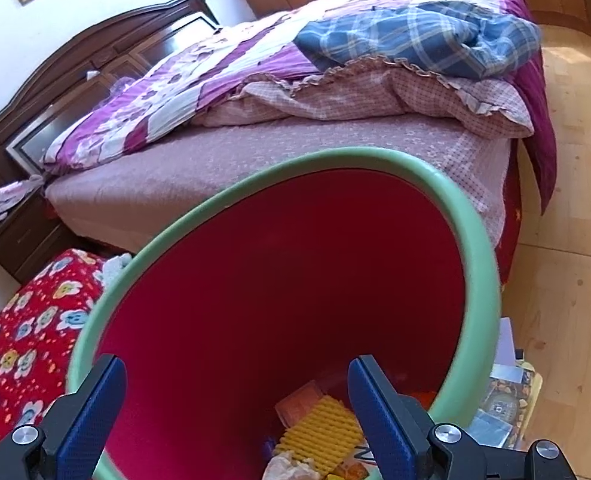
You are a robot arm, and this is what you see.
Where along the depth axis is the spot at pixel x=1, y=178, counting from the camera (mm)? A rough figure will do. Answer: Roughly 1569 mm.
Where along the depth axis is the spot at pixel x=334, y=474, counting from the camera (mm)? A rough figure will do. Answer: Roughly 273 mm.
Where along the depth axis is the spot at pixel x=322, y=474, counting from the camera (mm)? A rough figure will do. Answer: Roughly 273 mm.
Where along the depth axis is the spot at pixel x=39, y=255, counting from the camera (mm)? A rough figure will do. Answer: Roughly 1534 mm.
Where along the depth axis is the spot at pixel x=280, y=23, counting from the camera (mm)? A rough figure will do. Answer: Roughly 1675 mm.
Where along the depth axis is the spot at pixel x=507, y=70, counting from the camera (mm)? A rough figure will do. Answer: Roughly 408 mm.
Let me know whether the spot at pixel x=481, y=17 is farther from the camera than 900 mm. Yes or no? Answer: no
